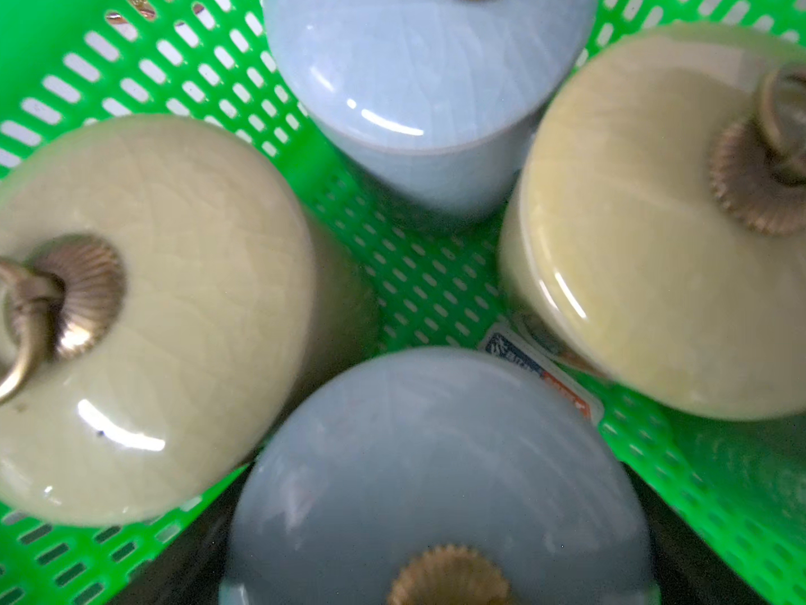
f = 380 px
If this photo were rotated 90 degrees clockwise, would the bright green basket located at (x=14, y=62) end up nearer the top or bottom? top
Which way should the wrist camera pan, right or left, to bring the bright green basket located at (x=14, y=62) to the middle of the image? left
